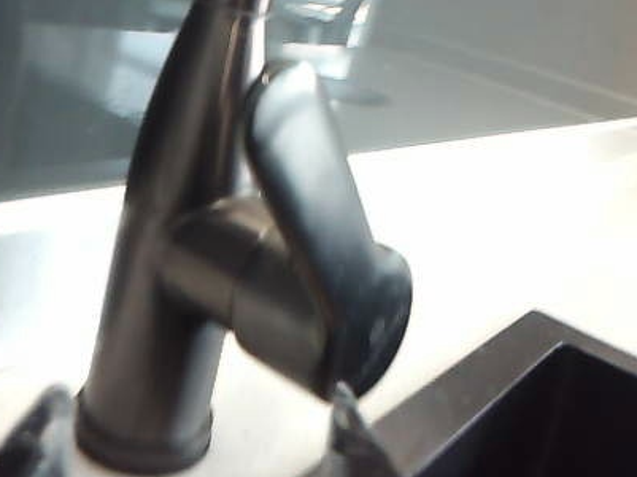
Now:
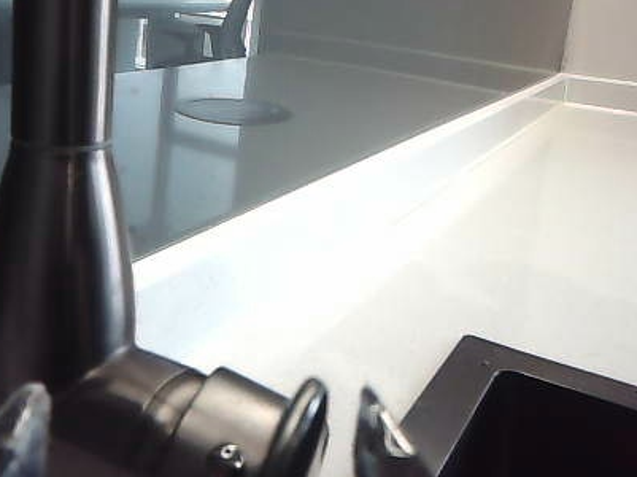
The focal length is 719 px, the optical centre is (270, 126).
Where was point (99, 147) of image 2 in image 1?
[261, 16]
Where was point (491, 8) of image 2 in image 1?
[612, 29]
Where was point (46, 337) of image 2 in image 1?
[193, 163]
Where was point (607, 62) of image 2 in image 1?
out of view
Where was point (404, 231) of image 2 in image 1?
[486, 221]
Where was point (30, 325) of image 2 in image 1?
[182, 150]
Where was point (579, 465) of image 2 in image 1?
[625, 445]
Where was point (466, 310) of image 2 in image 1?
[537, 295]
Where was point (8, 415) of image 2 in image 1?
on the gripper
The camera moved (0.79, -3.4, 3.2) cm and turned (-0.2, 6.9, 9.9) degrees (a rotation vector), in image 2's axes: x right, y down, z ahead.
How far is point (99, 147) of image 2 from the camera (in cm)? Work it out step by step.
Same point in image 1: (261, 16)
Lens distortion: small
Corrected for the turn = (261, 16) rotated by (0.2, -6.9, -9.9) degrees = (155, 23)
Parallax in y = 23 - 147 = -124 px
Pixels from centre = 23 - 126 = -103 px
Depth = (focal length * move down - pixels from centre * move ahead) / parallax = (719 * (-3.4) - (-103) * 3.2) / (-124) = (-2444.6 - (-329.6)) / (-124) = -2115 / (-124) = 17.1 cm
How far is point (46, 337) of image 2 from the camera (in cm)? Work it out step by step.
Same point in image 1: (193, 163)
Lens distortion: small
Corrected for the turn = (193, 163) rotated by (0.2, -6.9, -9.9) degrees = (112, 182)
Parallax in y = 182 - 337 = -155 px
Pixels from centre = 182 - 126 = 56 px
Depth = (focal length * move down - pixels from centre * move ahead) / parallax = (719 * (-3.4) - 56 * 3.2) / (-155) = (-2444.6 - 179.2) / (-155) = -2623.8 / (-155) = 16.9 cm
